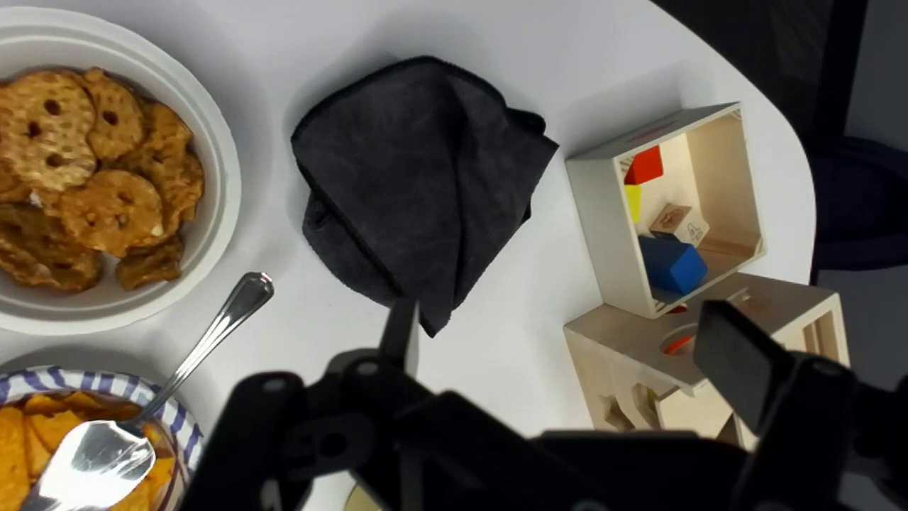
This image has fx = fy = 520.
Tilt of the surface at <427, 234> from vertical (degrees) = 79°
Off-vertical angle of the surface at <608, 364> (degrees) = 0°
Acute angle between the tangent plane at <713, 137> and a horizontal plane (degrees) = 87°
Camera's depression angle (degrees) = 66°
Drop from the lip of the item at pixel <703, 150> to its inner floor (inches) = 2.3 inches
